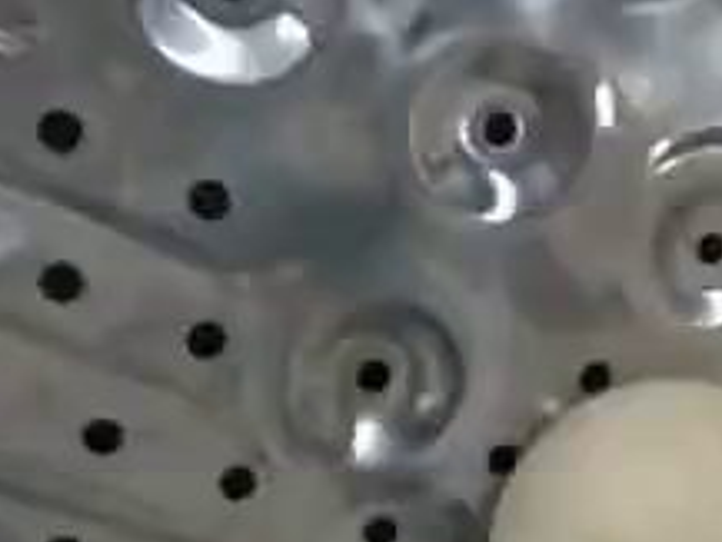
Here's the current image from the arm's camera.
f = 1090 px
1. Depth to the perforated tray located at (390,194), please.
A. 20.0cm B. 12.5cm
A
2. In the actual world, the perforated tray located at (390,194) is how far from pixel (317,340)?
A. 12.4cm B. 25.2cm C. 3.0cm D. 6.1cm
C
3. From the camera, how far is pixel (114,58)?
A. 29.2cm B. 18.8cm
B
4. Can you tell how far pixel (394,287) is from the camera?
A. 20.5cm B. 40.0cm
A
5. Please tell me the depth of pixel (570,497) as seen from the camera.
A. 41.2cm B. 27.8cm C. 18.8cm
C
